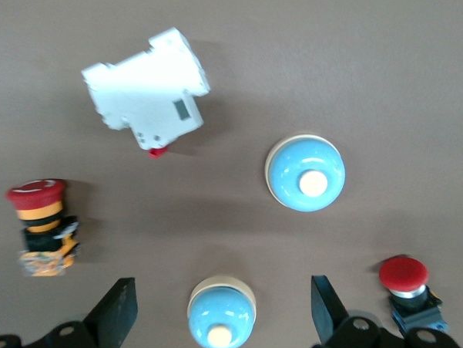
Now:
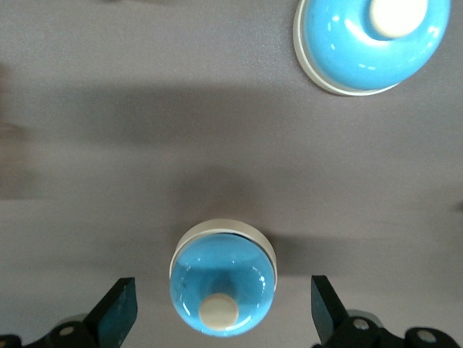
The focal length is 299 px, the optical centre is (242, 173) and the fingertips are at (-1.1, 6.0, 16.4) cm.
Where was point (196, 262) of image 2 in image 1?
[205, 305]
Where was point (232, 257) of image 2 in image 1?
[227, 302]
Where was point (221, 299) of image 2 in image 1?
[221, 328]
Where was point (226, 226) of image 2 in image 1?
[224, 281]
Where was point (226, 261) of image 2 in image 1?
[224, 304]
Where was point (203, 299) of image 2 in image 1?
[210, 328]
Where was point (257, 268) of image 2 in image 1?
[243, 308]
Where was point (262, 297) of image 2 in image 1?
[246, 326]
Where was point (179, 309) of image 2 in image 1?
[194, 335]
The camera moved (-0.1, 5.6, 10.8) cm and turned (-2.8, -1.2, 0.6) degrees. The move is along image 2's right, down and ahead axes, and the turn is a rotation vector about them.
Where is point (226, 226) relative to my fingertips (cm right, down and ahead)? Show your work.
Match in image 1: (224, 281)
Lens distortion: small
Without the rotation = (224, 281) rotated by (2.8, 1.2, -0.6) degrees = (232, 265)
Parallax in y = 265 - 226 = 39 px
Pixels from centre = 265 - 173 = 92 px
Depth = (focal length · move down - pixels from centre · move ahead) / parallax = (299 · 5.6 - 92 · 10.8) / 39 = (1674.4 - 993.6) / 39 = 680.8 / 39 = 17.5 cm
Right of the camera = (x - centre x) · depth / focal length = (226 - 242) · 17.5 / 299 = -0.9 cm
Down from the camera = (y - centre y) · depth / focal length = (226 - 173) · 17.5 / 299 = 3.1 cm
Offset = (right, down, depth) - fingertips = (-0.9, 3.1, 17.5) - (-1.1, 6.0, 16.4) = (0.2, -2.9, 1.1) cm
Would the fingertips close on that exact spot? no
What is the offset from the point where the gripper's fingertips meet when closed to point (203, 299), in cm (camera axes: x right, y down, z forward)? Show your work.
Match in image 1: (210, 328)
Lens distortion: small, but the parallax is too slight for a reliable depth
Depth by eye ≈ 14.8 cm
Right of the camera = (x - centre x) · depth / focal length = (203 - 242) · 14.8 / 299 = -1.9 cm
Down from the camera = (y - centre y) · depth / focal length = (299 - 173) · 14.8 / 299 = 6.2 cm
Offset = (right, down, depth) - fingertips = (-1.9, 6.2, 14.8) - (-1.1, 6.0, 16.4) = (-0.8, 0.2, -1.6) cm
Would the fingertips close on that exact spot? yes
